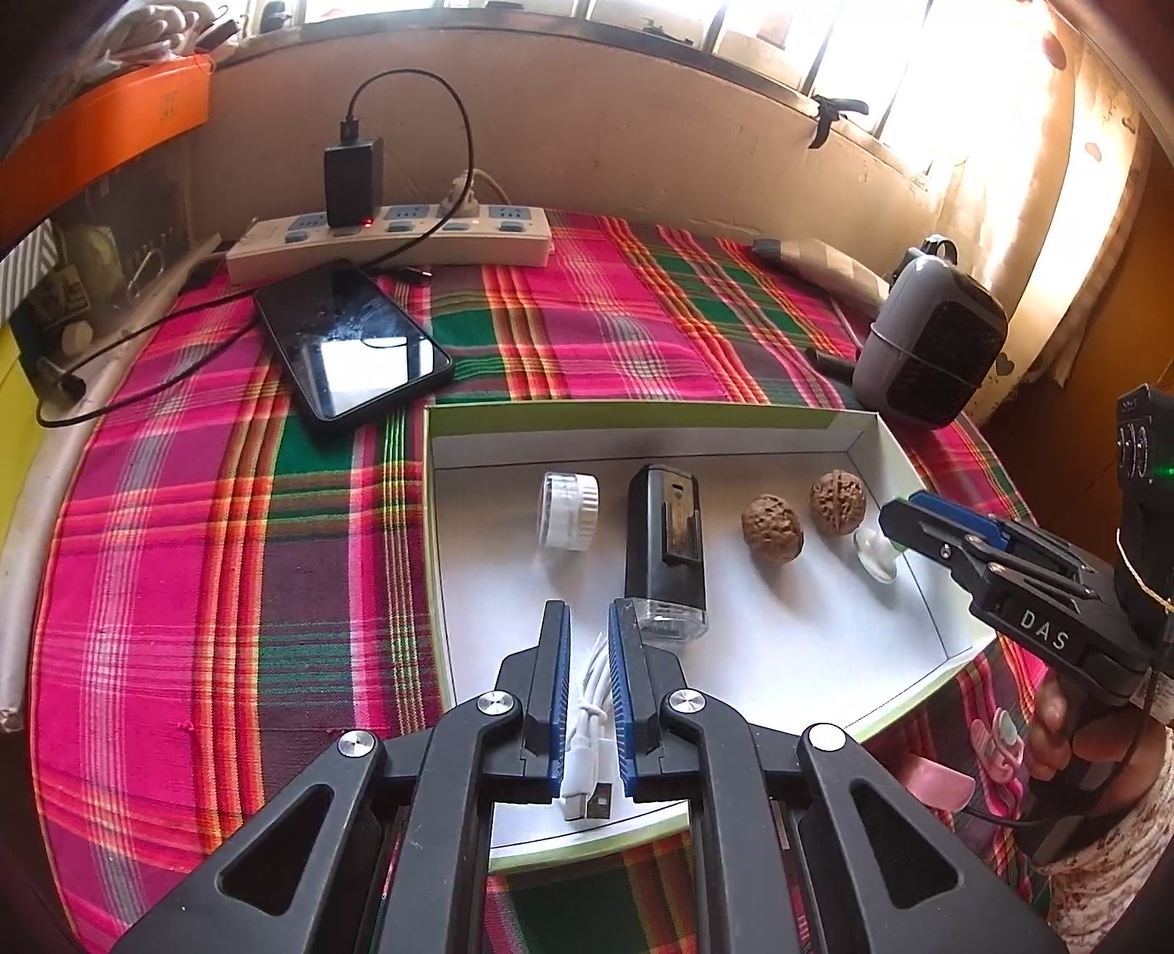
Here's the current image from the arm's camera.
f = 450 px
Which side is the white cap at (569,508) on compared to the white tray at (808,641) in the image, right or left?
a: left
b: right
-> a
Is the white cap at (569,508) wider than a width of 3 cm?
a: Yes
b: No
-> b
